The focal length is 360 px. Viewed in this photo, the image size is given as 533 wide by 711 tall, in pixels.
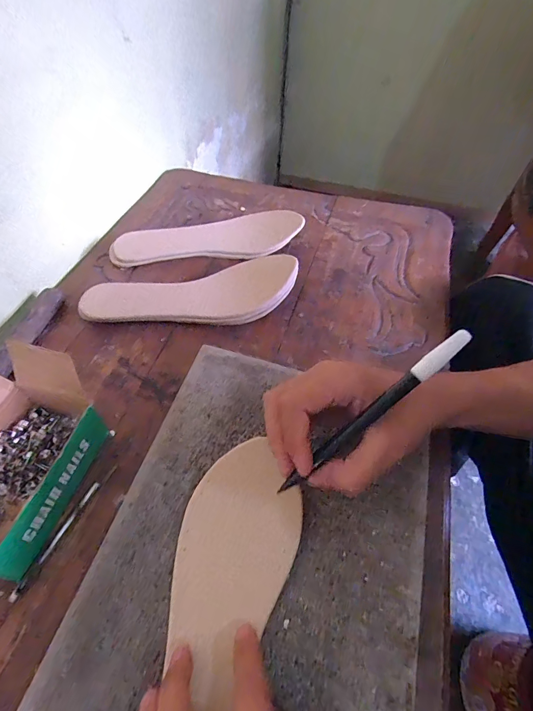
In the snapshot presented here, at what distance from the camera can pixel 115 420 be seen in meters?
0.322

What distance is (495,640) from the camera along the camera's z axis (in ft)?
1.729

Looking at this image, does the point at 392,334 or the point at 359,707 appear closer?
the point at 359,707

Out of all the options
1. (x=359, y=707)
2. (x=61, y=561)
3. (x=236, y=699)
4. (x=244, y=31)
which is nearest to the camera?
(x=236, y=699)

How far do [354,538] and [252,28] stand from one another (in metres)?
0.932

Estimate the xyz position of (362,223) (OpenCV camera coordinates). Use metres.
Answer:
(0.139, -0.191, 0.516)

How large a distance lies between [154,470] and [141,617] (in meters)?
0.094

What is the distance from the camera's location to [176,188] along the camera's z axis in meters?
0.549

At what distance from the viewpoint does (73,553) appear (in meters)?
0.266

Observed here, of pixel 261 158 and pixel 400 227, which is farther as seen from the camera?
pixel 261 158

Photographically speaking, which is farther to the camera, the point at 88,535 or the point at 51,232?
the point at 51,232

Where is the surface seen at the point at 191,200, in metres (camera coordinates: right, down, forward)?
(-0.113, -0.233, 0.536)

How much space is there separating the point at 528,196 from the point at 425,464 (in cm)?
78.1

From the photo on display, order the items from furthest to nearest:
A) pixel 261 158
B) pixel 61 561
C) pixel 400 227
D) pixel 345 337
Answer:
pixel 261 158
pixel 400 227
pixel 345 337
pixel 61 561

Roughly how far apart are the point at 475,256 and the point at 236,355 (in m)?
1.053

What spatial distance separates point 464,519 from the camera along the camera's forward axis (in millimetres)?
669

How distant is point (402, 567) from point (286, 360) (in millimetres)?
204

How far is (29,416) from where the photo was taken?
0.998ft

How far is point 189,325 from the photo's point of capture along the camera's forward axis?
0.392 metres

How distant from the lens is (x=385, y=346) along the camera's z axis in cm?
38.4

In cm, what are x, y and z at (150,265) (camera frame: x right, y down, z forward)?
(-14.5, -11.2, 44.6)

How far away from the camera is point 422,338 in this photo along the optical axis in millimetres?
390

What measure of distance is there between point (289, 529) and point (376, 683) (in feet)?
0.314
